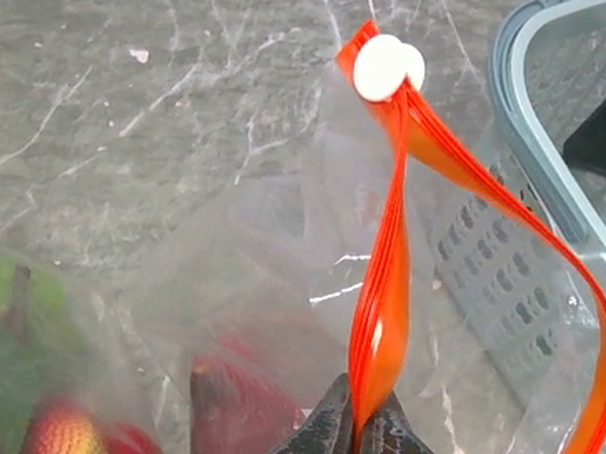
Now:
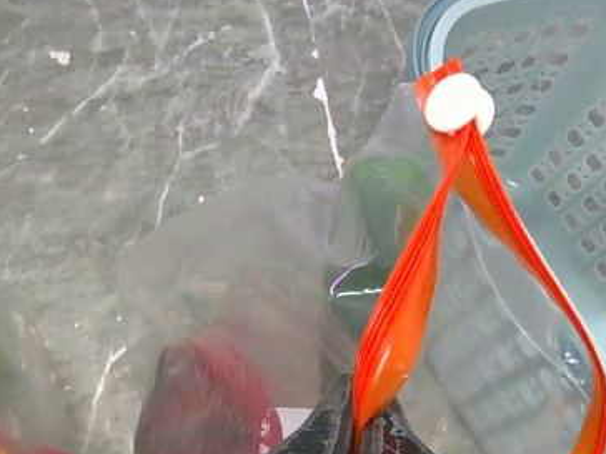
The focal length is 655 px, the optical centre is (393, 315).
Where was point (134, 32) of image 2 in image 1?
[208, 32]
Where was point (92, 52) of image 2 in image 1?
[169, 51]
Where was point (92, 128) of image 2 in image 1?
[167, 123]
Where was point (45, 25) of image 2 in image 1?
[126, 25]
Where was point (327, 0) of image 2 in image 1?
[392, 4]
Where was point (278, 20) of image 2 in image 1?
[345, 23]
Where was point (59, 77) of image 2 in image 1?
[137, 74]
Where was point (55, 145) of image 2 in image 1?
[133, 138]
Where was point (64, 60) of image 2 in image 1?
[142, 58]
